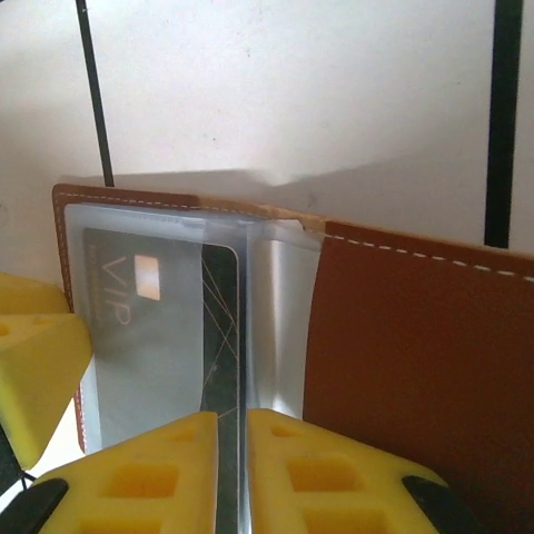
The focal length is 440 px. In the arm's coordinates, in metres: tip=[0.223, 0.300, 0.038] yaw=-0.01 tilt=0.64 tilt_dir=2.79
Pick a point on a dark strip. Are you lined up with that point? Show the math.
Dark strip: pixel (503, 114)
Going straight down, the gripper lands at: (248, 418)
Offset right in the picture ≈ 0.040 m
Offset up in the picture ≈ 0.062 m
Picture right, in the arm's axes = (cos(yaw), sin(yaw)) = (cos(-0.01), sin(-0.01)) = (1.000, -0.010)
Picture up, in the arm's axes = (-sin(yaw), cos(yaw)) = (0.010, 1.000)
Move = offset right × picture right + offset up × picture up = 0.040 × (1.000, -0.010) + 0.062 × (0.010, 1.000) = (0.041, 0.062) m
Goal = tip + move = (0.223, 0.300) + (0.041, 0.062) = (0.264, 0.362) m
Distance to move = √(0.041² + 0.062²) = 0.074 m
Lined up (within 0.02 m)? 0.074 ≥ 0.02, so no
